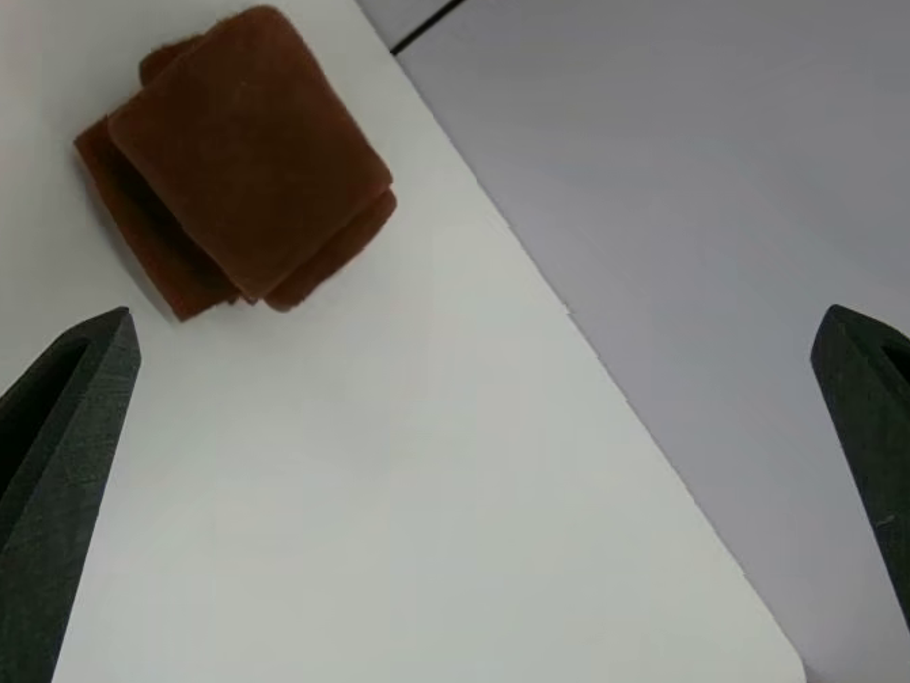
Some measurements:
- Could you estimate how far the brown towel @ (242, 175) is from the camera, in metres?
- 0.287m
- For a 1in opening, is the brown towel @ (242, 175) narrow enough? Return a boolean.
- false
